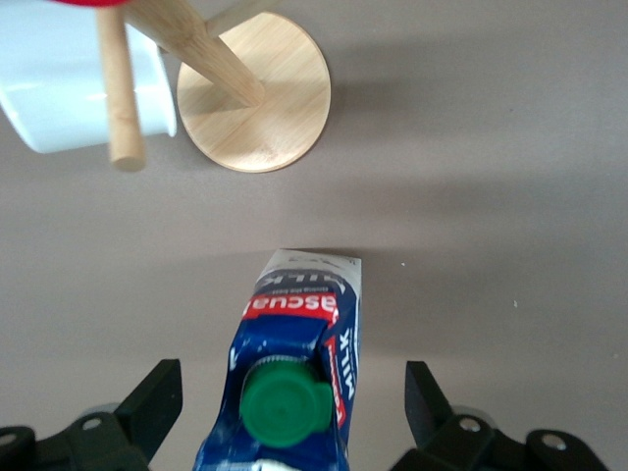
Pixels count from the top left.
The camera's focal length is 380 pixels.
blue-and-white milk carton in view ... yes
